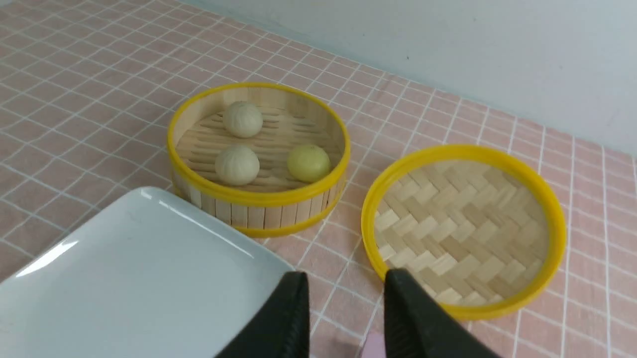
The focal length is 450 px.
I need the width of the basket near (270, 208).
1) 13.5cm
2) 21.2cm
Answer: 2) 21.2cm
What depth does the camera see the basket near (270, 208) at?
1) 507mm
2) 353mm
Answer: 1) 507mm
